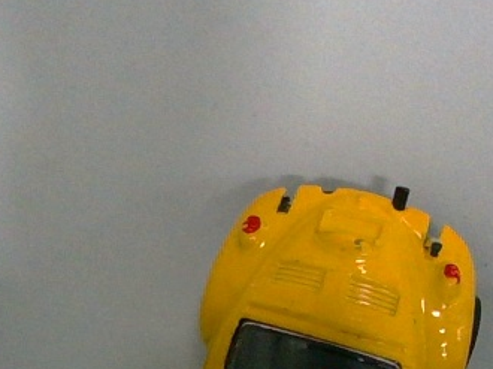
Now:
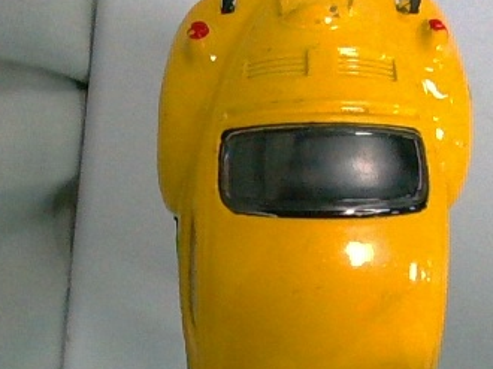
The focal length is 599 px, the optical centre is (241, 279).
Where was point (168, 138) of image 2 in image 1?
moved
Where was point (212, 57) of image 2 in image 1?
moved
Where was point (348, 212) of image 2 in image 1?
moved
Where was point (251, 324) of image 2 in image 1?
moved
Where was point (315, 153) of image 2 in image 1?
moved
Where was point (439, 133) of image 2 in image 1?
moved
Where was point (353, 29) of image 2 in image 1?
moved
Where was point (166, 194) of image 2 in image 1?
moved
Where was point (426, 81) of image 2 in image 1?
moved
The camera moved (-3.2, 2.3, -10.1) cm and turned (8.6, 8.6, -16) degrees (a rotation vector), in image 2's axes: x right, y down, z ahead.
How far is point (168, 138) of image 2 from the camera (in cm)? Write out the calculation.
Same point in image 1: it moved, so can't triangulate
Estimated depth ≈ 8.6 cm
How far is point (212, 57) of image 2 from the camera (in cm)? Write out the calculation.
Same point in image 1: it moved, so can't triangulate
Estimated depth ≈ 8.4 cm
